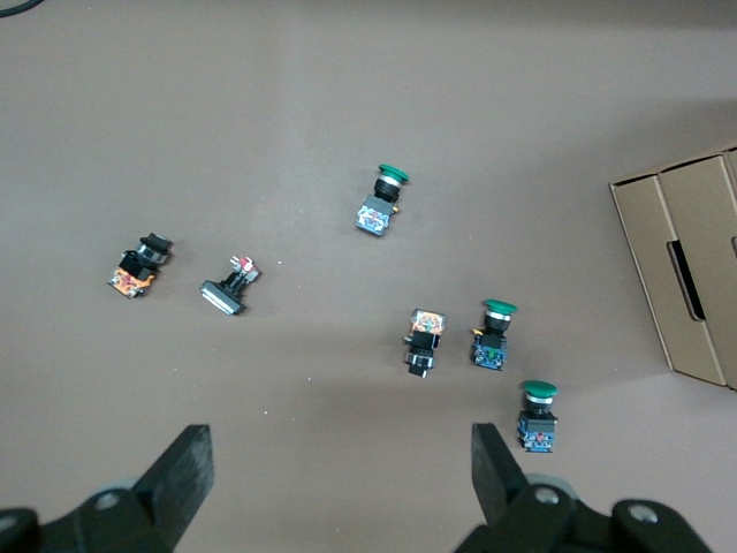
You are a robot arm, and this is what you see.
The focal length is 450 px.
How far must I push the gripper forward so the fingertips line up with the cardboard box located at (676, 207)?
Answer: 28.3 cm
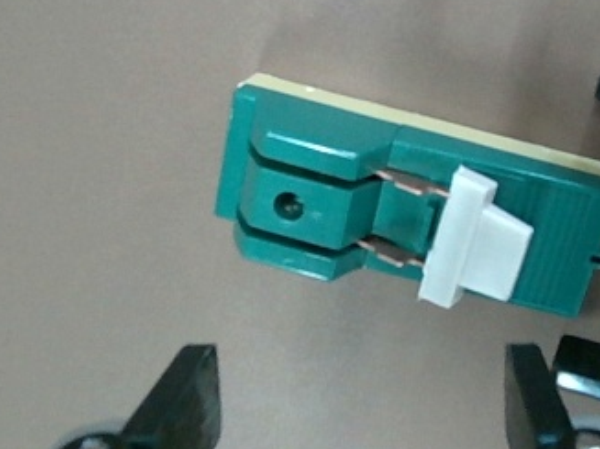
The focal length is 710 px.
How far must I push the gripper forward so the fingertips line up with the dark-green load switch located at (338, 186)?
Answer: 3.2 cm
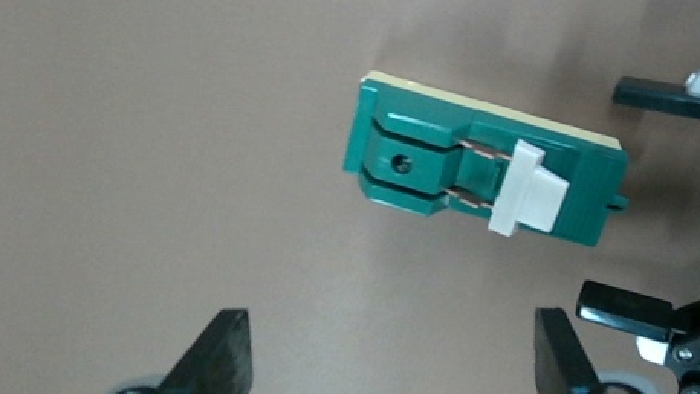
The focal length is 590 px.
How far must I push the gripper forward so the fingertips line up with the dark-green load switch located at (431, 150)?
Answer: 7.3 cm
